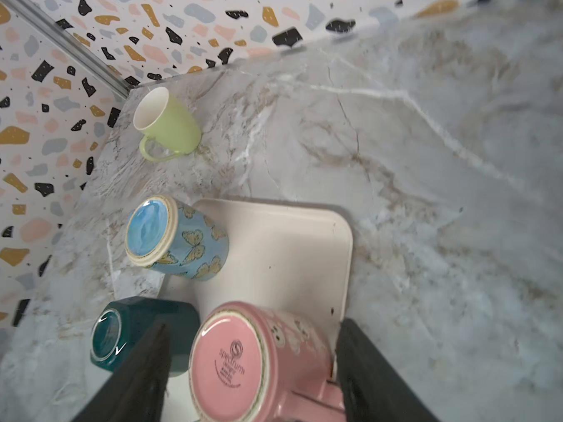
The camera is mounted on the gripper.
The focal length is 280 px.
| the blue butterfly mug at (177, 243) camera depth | 31.9 centimeters |
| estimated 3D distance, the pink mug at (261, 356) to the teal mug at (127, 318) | 16.7 centimeters |
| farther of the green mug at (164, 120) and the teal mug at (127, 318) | the green mug |
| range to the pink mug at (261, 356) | 20.4 centimeters |
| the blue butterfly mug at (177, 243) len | 13.4 centimeters |
